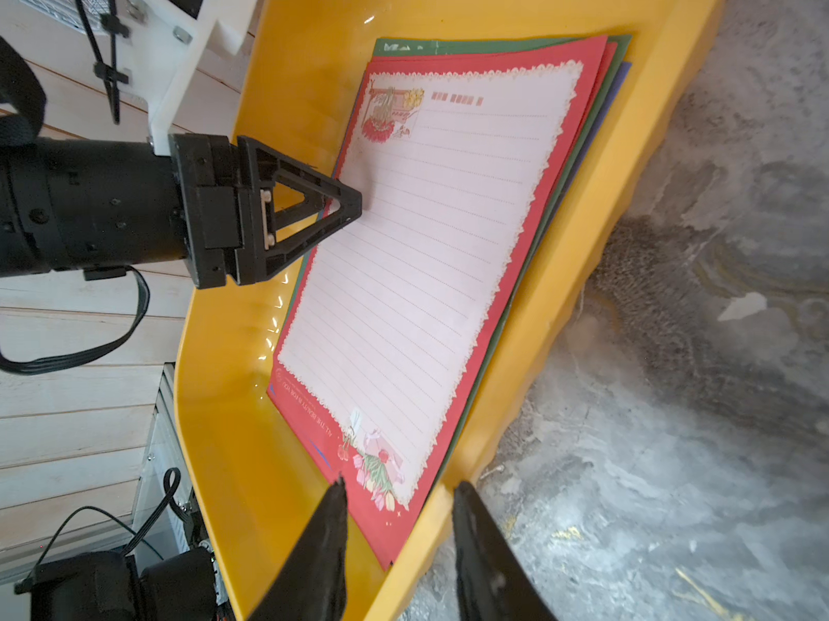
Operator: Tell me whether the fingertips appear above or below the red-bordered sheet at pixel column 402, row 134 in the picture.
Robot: Below.
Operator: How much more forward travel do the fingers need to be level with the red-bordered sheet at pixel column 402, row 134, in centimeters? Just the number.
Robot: 17.5
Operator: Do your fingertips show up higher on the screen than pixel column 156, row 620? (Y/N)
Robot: Y.
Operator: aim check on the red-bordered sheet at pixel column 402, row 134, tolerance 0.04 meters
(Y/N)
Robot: N.
